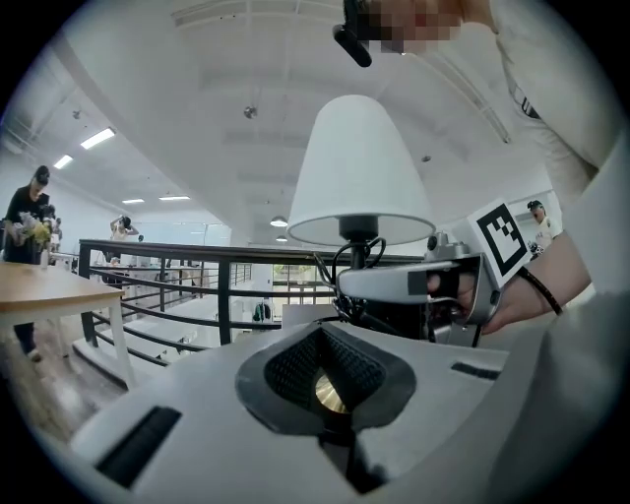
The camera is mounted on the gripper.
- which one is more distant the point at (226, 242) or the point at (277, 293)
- The point at (226, 242), it's more distant.
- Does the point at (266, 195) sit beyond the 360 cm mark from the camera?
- yep
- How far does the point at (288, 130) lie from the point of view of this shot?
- It's 275 cm away.
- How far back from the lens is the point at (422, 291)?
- Its depth is about 10 cm.
